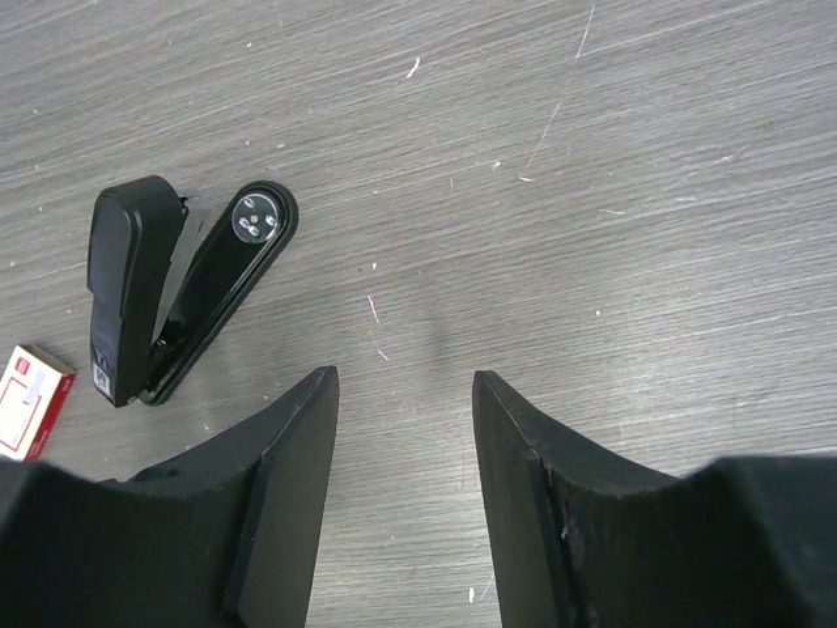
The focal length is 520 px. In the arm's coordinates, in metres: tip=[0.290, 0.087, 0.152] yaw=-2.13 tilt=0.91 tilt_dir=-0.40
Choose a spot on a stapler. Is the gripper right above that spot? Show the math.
Stapler: at (166, 284)
Where the gripper would land: (458, 356)
Gap right in the image ≈ -0.138 m
Gap up in the image ≈ 0.038 m
Image right, in the arm's axes = (cos(yaw), sin(yaw)) = (cos(-2.13), sin(-2.13)) = (-0.531, -0.848)
Image up, in the arm's axes = (-sin(yaw), cos(yaw)) = (0.848, -0.531)
Move = gap right × image right + gap up × image up = -0.138 × (-0.531, -0.848) + 0.038 × (0.848, -0.531) = (0.106, 0.097) m
Goal = tip + move = (0.290, 0.087) + (0.106, 0.097) = (0.396, 0.184) m
Length of the move = √(0.106² + 0.097²) = 0.144 m
Lined up (within 0.02 m)? 0.144 ≥ 0.02, so no
